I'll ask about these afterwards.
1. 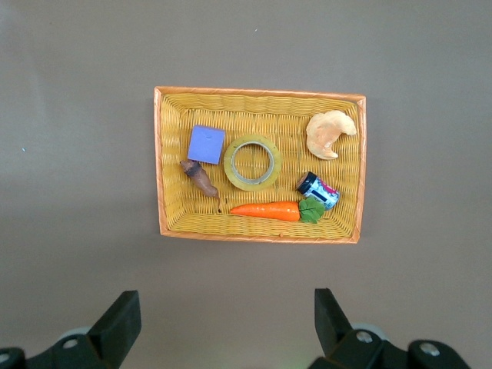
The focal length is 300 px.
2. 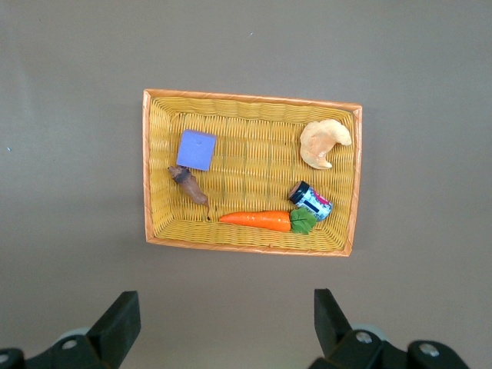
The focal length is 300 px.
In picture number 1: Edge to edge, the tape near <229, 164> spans 113 mm.
